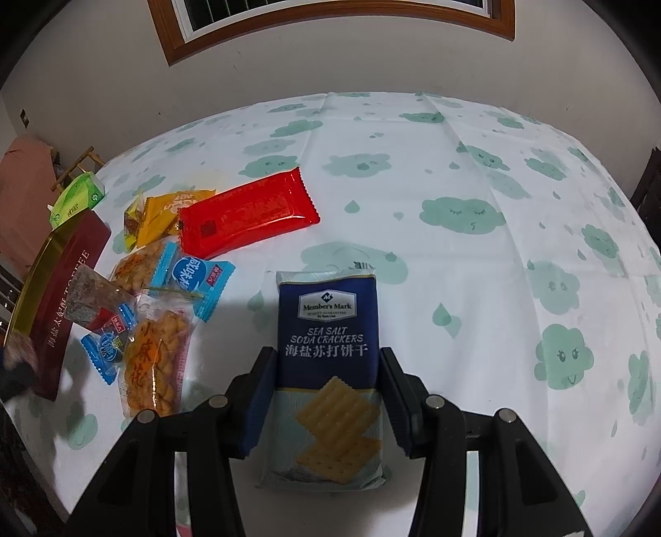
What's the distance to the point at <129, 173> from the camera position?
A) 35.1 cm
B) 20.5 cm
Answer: A)
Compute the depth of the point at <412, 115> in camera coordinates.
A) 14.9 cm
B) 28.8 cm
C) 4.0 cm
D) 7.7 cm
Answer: B)
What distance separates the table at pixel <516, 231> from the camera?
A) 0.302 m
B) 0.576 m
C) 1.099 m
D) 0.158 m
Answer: D)
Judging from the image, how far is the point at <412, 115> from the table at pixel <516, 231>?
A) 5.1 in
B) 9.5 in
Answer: B)
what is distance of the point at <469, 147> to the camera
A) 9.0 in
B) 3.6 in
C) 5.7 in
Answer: A)
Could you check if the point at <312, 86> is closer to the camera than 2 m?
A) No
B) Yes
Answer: B)
